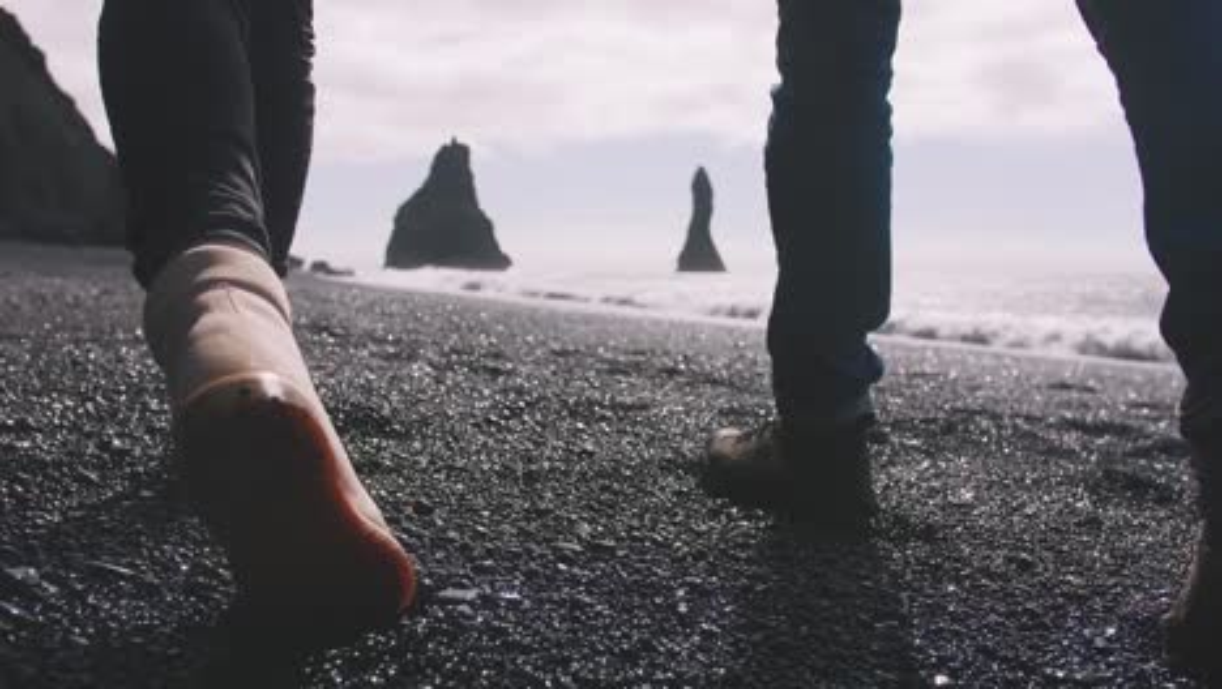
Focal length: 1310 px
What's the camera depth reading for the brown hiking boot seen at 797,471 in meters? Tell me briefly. It's 1.73 metres away.
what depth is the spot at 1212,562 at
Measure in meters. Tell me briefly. The spot at 1212,562 sits about 1.50 metres away.
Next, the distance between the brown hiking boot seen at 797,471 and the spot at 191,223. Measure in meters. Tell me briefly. I get 0.82 metres.
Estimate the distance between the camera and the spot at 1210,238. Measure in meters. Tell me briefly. About 1.52 metres from the camera.
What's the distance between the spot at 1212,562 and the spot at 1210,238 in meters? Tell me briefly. I get 0.37 metres.
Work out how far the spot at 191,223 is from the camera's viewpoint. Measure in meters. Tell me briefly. It's about 1.51 metres away.
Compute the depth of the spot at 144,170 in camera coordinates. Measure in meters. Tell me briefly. About 1.53 metres.
